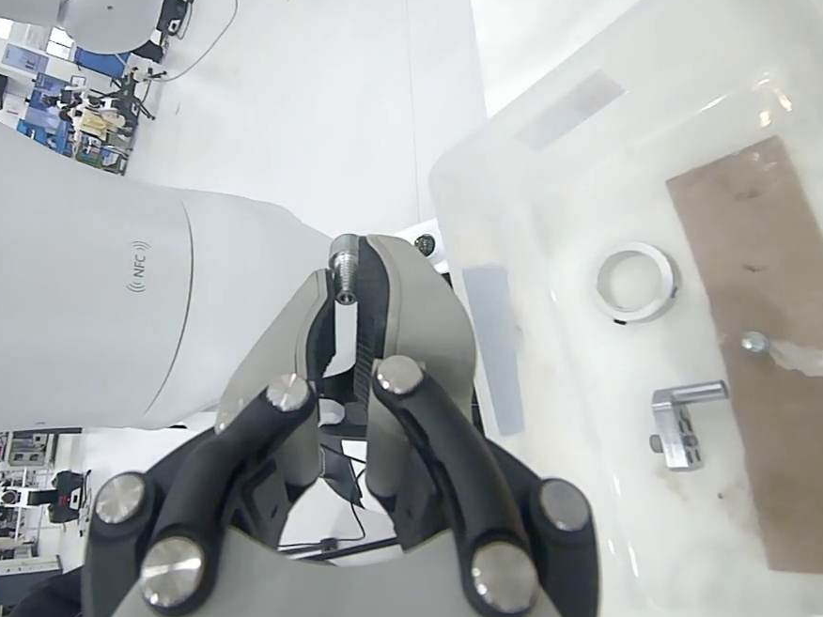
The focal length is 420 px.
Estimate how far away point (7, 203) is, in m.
0.272
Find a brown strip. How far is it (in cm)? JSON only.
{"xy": [795, 445], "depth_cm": 20.2}
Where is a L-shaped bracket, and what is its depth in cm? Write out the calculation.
Pixel: (680, 418)
Opposite edges: (686, 470), (690, 384)
Size in the image = sqrt((690 - 686)^2 + (470 - 384)^2) = 86 px
Real size: about 4.6 cm
Depth = focal length * real size / size in the image = 420 * 4.6 / 86 = 22.5 cm
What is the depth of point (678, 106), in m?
0.266
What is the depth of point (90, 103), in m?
3.600
